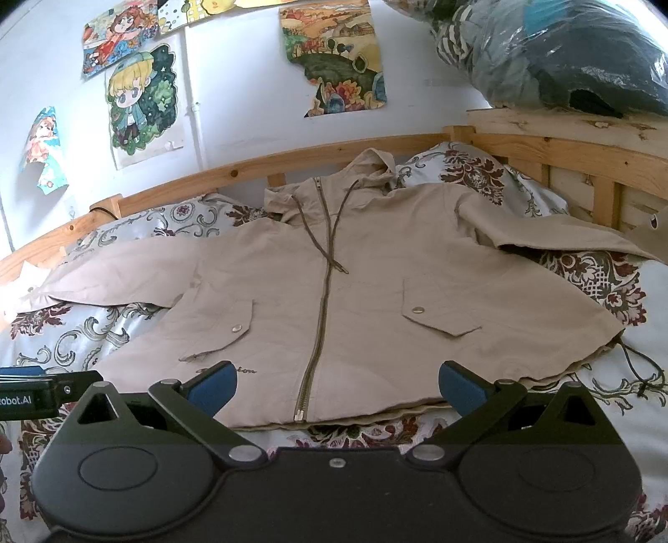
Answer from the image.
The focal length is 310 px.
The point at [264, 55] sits 26.4 inches from the camera.
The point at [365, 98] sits 29.7 inches from the camera.
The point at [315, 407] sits 9.4 inches from the camera.
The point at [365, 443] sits 8.7 inches from the camera.
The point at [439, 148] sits 26.3 inches from the camera.
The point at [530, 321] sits 11.0 inches from the camera.
